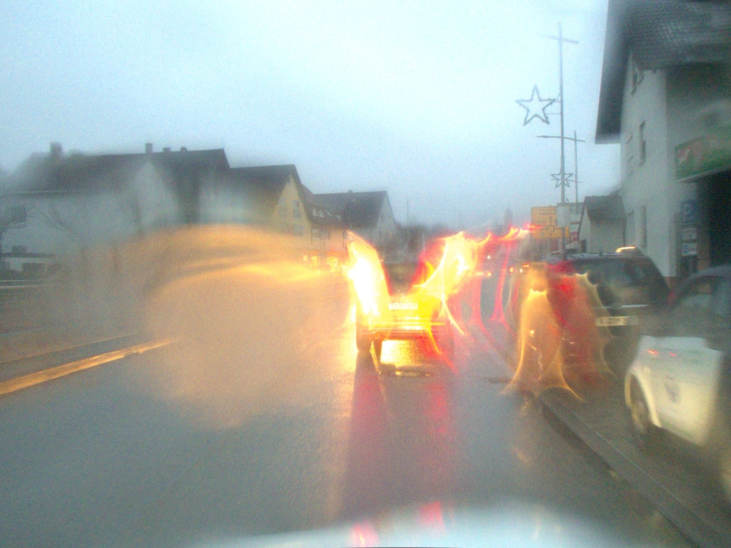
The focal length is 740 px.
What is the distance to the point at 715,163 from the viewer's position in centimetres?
1200

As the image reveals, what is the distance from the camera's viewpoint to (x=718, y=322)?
4848 millimetres

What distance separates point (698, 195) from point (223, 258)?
210 feet

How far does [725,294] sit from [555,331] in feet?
14.1

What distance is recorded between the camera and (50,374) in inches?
401

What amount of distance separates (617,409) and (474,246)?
91.0 feet

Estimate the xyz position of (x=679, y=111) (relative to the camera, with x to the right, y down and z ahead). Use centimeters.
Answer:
(912, -451, 2103)

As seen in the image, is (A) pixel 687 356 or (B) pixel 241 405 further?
(B) pixel 241 405

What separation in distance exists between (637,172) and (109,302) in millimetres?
20151

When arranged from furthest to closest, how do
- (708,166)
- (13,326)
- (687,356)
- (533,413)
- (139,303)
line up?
(139,303) → (708,166) → (13,326) → (533,413) → (687,356)

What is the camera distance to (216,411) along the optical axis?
7908 millimetres

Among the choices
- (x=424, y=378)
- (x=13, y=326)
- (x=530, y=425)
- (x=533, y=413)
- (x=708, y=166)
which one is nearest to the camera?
(x=530, y=425)

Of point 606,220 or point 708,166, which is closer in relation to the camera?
point 708,166

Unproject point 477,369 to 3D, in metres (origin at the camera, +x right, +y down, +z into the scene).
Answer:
(1.72, 1.39, 11.25)

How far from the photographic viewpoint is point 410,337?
1256 cm

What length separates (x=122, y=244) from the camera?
54.1 metres

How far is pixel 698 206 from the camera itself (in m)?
13.0

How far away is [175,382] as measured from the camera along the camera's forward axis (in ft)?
32.1

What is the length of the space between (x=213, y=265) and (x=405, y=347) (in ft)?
199

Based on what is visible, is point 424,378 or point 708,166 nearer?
point 424,378

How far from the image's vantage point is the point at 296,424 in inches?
288

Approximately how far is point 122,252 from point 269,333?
40316 mm

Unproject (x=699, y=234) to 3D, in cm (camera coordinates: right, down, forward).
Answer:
(599, -69, 1299)
